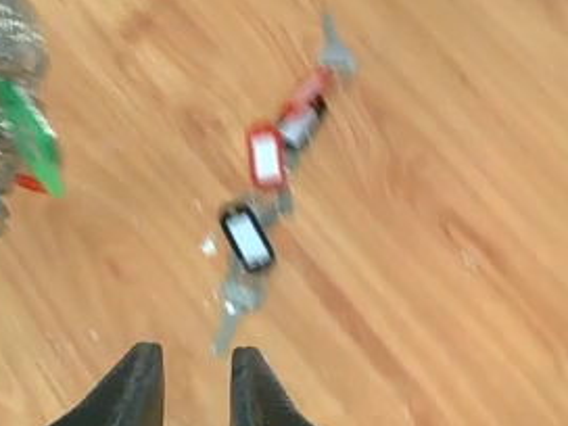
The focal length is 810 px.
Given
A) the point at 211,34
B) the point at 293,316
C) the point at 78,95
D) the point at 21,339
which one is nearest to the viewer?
the point at 21,339

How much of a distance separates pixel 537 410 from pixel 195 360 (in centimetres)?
19.9

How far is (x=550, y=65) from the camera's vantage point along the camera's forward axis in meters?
0.586

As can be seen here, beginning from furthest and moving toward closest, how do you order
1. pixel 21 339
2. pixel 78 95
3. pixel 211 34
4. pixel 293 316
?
pixel 211 34 > pixel 78 95 > pixel 293 316 > pixel 21 339

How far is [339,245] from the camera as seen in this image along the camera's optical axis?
1.641ft

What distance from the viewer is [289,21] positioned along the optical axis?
1.873 ft

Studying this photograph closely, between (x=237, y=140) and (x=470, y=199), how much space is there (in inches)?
6.05

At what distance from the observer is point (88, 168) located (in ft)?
1.640

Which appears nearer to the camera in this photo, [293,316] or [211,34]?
[293,316]

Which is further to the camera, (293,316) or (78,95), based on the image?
(78,95)

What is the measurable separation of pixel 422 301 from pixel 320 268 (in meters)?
0.064

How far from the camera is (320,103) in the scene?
0.538 metres

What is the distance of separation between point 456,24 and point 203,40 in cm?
18.0

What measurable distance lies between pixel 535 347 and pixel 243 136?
0.724ft

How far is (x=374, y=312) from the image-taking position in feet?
1.589

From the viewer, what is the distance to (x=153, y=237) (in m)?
0.486

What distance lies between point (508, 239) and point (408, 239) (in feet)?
0.212

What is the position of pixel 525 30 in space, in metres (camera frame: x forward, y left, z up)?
(0.596, -0.170, 0.129)

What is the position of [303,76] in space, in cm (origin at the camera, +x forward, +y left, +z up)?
(55.3, -1.3, 9.1)

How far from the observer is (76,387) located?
43.9cm

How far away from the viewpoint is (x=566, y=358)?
19.24 inches

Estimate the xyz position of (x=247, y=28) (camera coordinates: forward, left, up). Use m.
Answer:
(0.564, 0.026, 0.126)
